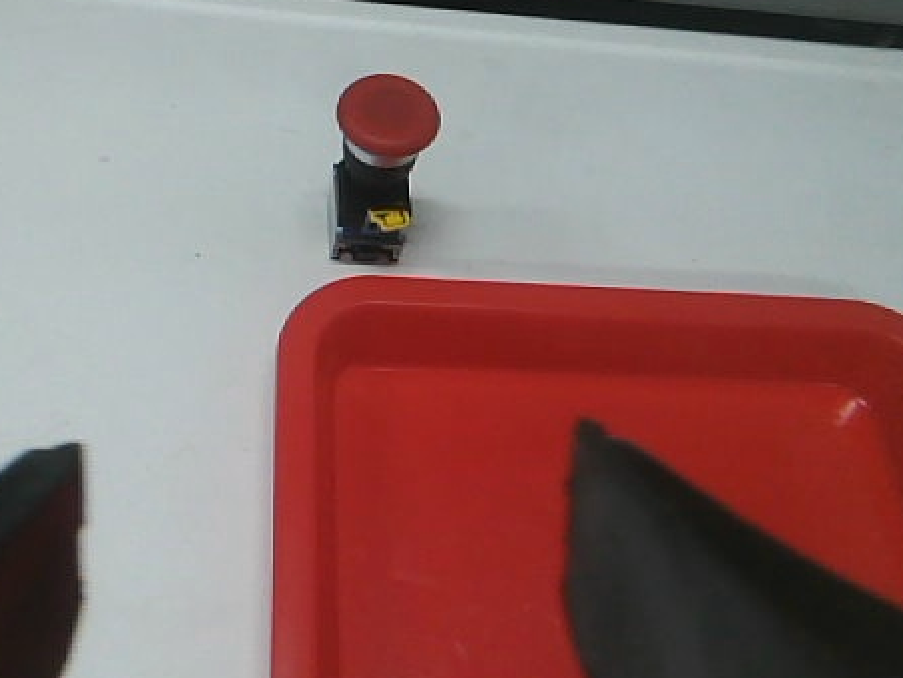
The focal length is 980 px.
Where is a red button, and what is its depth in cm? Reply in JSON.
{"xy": [388, 117], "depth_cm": 35.6}
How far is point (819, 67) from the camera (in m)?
0.514
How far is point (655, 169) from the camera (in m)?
0.464
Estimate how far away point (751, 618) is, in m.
0.081
